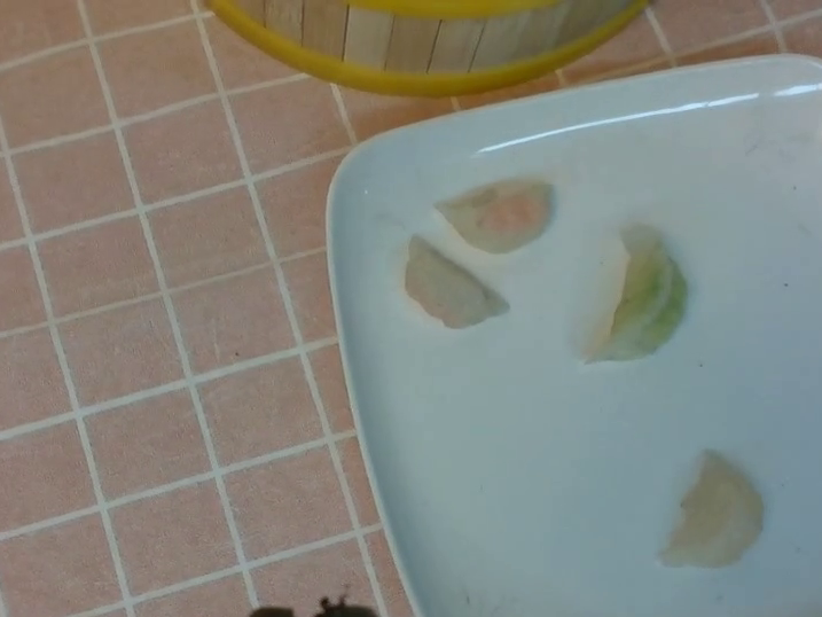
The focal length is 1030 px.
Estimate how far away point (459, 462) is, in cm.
41.1
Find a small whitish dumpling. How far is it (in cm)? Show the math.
Position in the image: (447, 290)
Edge pixels: (407, 263), (485, 318)
Span in pixels = √((485 − 407)² + (318 − 263)²) = 95 px
Real span ≈ 3.9 cm
Distance from the camera = focal length × real span / span in pixels = 1030 × 3.9 / 95 = 42.3 cm
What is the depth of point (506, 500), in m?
0.41
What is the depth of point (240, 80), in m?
0.45
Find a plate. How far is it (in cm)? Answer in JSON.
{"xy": [533, 448], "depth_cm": 41.4}
